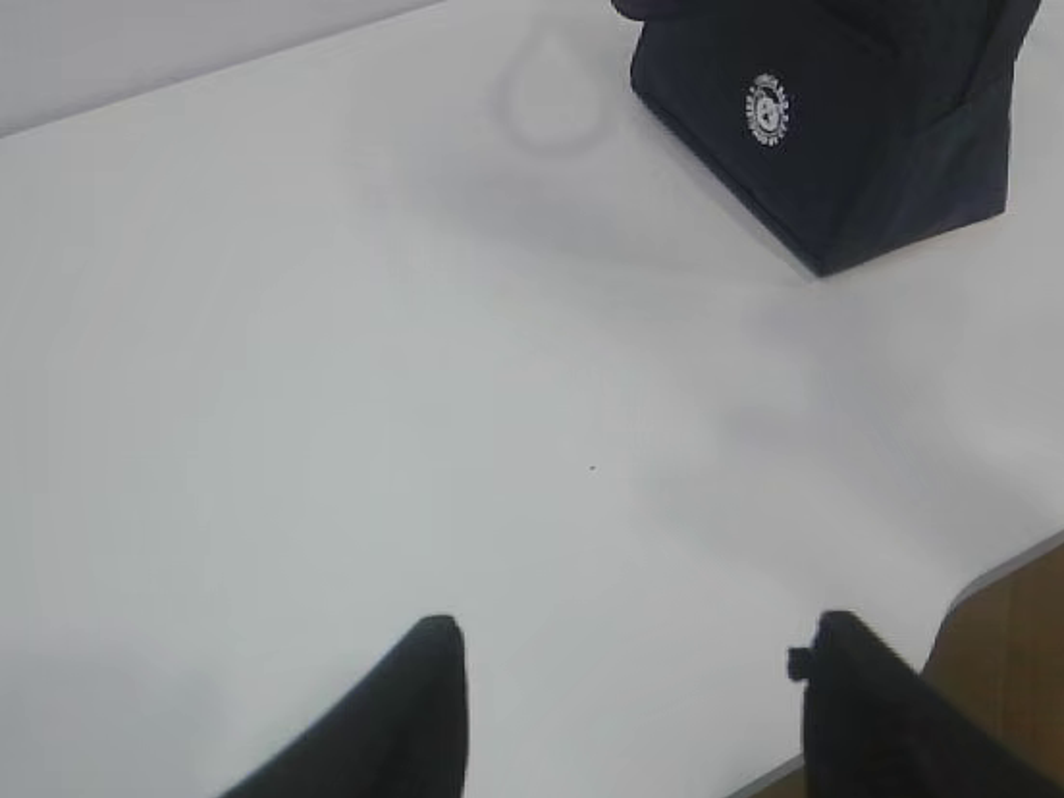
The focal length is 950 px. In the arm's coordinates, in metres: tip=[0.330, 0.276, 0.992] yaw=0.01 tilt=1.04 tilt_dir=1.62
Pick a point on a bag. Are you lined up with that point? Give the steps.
Bag: pixel (849, 135)
Where the gripper would land if it went straight down: below the picture
Error right in the picture ≈ 0.095 m
Error up in the picture ≈ 0.345 m
Picture right, in the arm's axes = (cos(yaw), sin(yaw)) = (cos(0.01), sin(0.01)) = (1.000, 0.010)
Picture up, in the arm's axes = (-sin(yaw), cos(yaw)) = (-0.010, 1.000)
Move = error right × picture right + error up × picture up = 0.095 × (1.000, 0.010) + 0.345 × (-0.010, 1.000) = (0.092, 0.346) m
Target = tip + move = (0.330, 0.276) + (0.092, 0.346) = (0.422, 0.622) m
Distance to move = √(0.092² + 0.346²) = 0.358 m
Lined up (within 0.02 m)? 0.358 ≥ 0.02, so no
